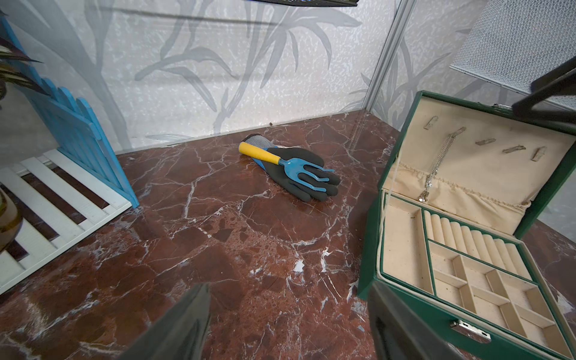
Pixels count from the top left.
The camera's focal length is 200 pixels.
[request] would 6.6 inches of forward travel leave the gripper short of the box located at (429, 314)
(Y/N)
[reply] N
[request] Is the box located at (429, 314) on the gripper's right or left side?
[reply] Right
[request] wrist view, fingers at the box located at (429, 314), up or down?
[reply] Down
